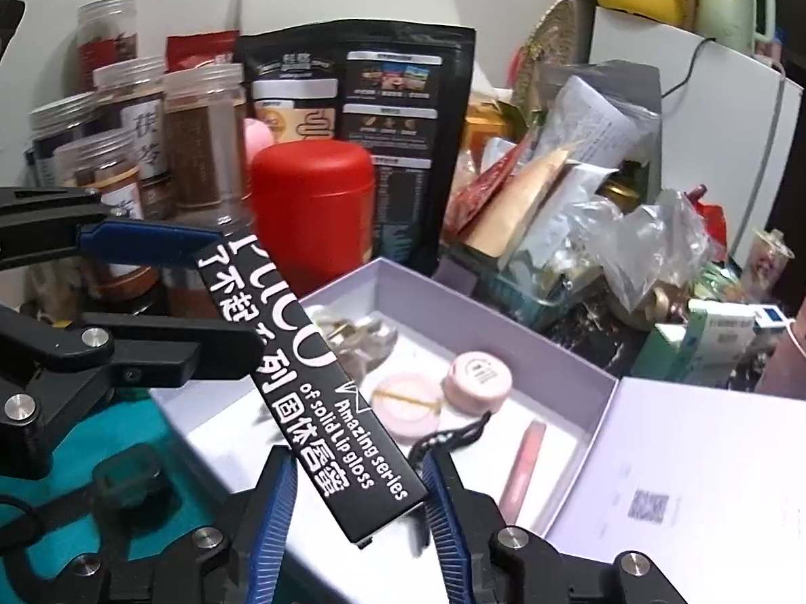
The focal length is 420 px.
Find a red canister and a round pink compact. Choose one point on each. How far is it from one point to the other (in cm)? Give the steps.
Red canister: at (312, 189), depth ≈ 28.8 cm
Round pink compact: at (476, 384), depth ≈ 29.4 cm
Offset in the image plane ≈ 18.5 cm
Depth offset = 29.4 - 28.8 = 0.6 cm
Distance = √(offset in the image plane² + depth offset²) = √(18.5² + 0.6²) = 18.5 cm
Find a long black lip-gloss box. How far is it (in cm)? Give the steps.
Location: (301, 386)
Opposite edges: (267, 408), (340, 362)
Size in pixels = √((340 - 267)² + (408 - 362)²) = 86 px
True size ≈ 2.5 cm
Distance from the camera = focal length · true size / size in pixels = 420 · 2.5 / 86 = 12.2 cm
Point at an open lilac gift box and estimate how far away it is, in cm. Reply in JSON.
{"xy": [566, 359], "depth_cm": 27.6}
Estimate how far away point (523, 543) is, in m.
0.07
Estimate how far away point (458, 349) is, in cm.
34.1
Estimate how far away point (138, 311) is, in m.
0.27
